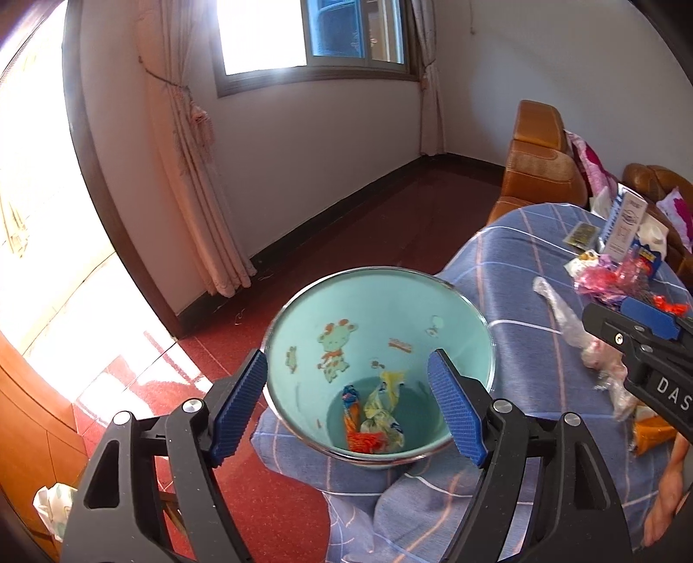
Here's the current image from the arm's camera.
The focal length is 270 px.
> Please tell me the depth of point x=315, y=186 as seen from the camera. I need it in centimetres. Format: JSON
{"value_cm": 138.8}
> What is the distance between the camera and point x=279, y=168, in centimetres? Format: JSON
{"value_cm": 114.9}
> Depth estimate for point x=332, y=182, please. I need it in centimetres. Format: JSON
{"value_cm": 149.0}
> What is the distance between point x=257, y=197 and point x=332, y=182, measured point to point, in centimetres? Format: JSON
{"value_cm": 53.2}
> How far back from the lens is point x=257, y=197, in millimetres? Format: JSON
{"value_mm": 1119}
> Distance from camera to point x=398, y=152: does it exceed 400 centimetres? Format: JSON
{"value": false}
